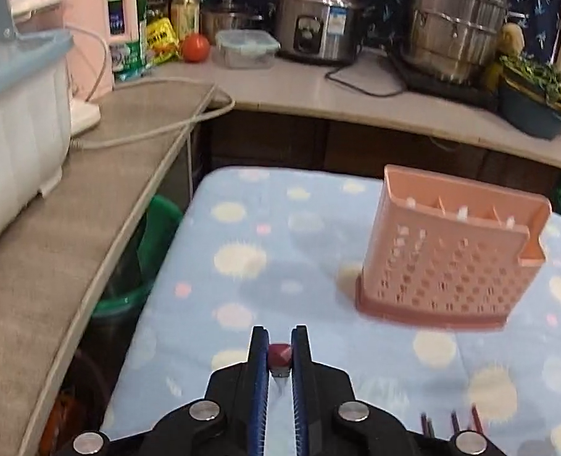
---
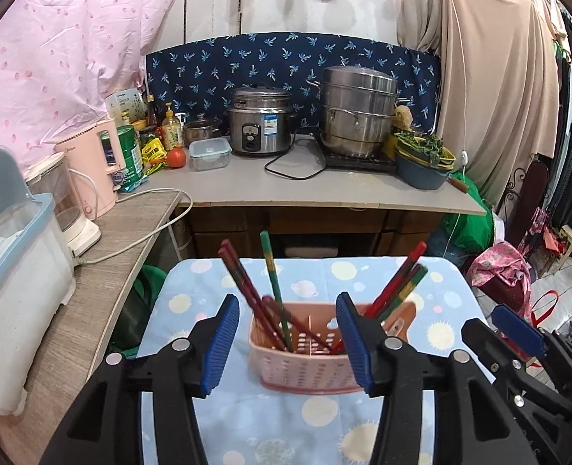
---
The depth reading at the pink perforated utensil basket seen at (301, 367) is 0.226 m.
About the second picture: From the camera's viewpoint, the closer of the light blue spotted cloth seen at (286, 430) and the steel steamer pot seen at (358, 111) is the light blue spotted cloth.
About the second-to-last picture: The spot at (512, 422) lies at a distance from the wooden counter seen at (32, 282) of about 0.485 m.
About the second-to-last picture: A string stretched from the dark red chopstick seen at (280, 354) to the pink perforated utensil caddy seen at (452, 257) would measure 0.254 m.
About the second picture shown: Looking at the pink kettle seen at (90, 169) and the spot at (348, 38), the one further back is the spot at (348, 38).
